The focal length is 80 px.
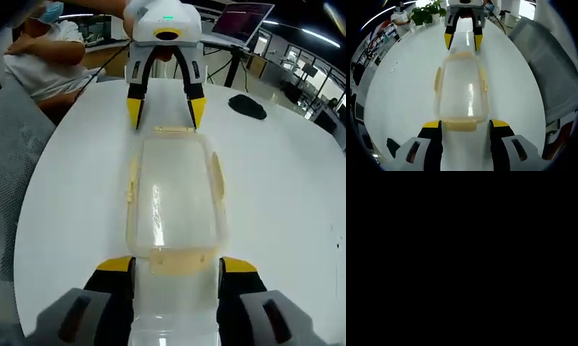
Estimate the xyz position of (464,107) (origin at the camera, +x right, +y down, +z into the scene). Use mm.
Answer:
(-3, 44, 149)

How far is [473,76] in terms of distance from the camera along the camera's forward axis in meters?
0.18

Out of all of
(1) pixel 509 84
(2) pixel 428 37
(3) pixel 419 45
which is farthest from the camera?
(2) pixel 428 37

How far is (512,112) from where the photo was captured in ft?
0.44

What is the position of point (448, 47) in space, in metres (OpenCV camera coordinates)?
(-0.047, -0.106, 0.185)

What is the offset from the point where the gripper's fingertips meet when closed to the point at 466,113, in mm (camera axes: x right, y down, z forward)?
(4, 4, 19)

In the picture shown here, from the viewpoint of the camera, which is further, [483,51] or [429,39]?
[429,39]

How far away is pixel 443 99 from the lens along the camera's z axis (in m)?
0.16

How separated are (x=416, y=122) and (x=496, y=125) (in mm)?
169

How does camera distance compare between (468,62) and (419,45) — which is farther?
(419,45)

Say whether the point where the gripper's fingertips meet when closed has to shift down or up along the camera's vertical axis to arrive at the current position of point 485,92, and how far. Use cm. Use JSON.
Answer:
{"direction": "up", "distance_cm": 3.5}

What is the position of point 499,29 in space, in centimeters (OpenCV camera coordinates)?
(21.2, -35.9, 34.7)

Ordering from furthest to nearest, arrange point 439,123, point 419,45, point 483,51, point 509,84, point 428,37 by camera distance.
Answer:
point 428,37, point 419,45, point 483,51, point 509,84, point 439,123

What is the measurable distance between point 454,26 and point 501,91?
201 millimetres

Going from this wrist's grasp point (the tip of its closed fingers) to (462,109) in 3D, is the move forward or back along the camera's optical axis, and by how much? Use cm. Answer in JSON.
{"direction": "forward", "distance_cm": 2.2}

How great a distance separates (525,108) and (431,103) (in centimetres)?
22.2

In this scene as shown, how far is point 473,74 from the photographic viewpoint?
0.18 meters

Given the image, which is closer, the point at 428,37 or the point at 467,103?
the point at 467,103

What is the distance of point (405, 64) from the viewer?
237 mm

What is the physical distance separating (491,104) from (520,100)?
8.0cm

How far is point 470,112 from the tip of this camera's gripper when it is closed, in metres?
0.02

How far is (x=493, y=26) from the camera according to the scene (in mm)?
376

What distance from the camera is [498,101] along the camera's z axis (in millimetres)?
150

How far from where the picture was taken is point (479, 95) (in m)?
0.16

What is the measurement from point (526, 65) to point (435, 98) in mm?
304

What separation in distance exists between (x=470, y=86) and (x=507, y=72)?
113mm

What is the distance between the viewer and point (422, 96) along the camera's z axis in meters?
0.17
